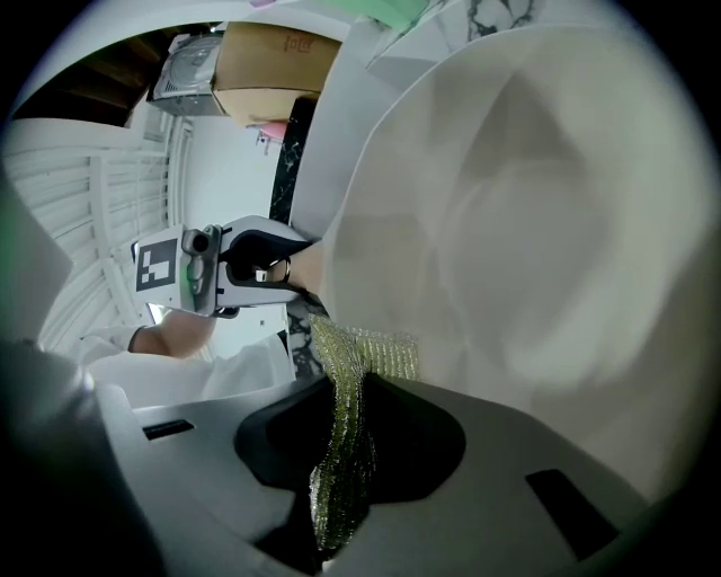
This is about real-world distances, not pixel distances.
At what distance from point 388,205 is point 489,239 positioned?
0.096 meters

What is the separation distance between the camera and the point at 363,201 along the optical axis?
0.137 metres

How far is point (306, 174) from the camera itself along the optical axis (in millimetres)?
189

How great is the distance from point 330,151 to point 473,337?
0.874ft

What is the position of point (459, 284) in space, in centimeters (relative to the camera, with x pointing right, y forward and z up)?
(9.1, 14.2, 0.5)

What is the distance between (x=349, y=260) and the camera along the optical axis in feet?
0.483

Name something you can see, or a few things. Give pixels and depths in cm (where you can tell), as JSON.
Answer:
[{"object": "scrubber", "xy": [355, 365], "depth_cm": 9.7}, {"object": "pan", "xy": [528, 213]}]

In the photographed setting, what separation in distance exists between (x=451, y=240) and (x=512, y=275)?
63 mm

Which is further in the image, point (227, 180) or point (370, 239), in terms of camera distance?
point (227, 180)

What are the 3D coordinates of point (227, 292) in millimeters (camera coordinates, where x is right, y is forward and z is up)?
(-139, 155, -3)

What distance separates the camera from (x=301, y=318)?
0.598 ft

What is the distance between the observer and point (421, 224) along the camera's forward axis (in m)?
0.148

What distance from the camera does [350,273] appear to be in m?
0.148

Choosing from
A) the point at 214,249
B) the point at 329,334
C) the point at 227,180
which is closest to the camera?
the point at 329,334

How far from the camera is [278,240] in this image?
0.169 meters

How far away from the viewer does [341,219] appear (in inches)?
5.49
